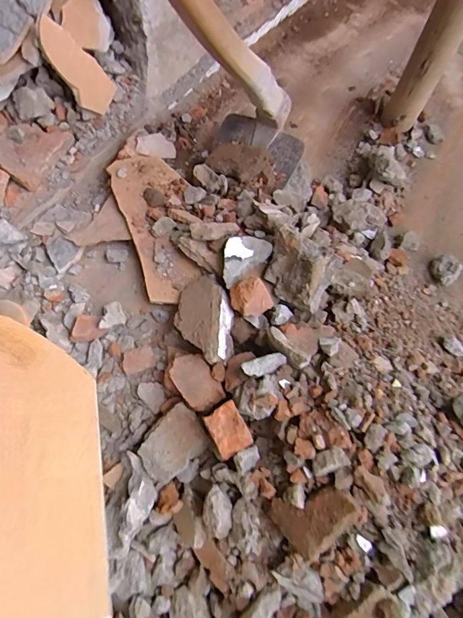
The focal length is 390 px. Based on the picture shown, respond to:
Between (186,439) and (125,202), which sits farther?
(125,202)

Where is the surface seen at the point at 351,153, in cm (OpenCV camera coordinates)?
(23.6, -30.6, 76.0)

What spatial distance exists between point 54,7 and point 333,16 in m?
0.608

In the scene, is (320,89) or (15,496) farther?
(320,89)

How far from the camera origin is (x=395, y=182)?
69.6 centimetres

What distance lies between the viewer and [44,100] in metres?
0.668

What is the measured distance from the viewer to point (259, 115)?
0.684 metres

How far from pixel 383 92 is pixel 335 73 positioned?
0.114m

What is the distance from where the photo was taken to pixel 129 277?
0.679 metres

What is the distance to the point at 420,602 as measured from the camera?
1.408 ft

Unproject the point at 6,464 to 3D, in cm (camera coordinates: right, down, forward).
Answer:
(-21.6, 14.9, 37.1)

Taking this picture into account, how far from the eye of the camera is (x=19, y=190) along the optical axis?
685 millimetres

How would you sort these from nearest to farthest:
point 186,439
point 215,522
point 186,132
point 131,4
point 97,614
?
point 97,614 < point 215,522 < point 186,439 < point 131,4 < point 186,132

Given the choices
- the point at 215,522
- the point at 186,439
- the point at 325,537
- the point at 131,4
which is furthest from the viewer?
the point at 131,4

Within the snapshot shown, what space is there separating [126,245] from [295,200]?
309mm

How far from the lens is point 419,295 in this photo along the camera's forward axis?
646 mm

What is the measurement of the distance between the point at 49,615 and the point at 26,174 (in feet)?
2.048

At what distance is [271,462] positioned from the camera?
492mm

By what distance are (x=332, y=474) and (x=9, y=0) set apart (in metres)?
0.840

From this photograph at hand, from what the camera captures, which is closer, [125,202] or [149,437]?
[149,437]

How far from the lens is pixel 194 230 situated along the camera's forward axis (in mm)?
599

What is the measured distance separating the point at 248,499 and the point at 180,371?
191 mm

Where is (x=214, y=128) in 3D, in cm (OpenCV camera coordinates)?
(-3.6, -37.3, 80.2)
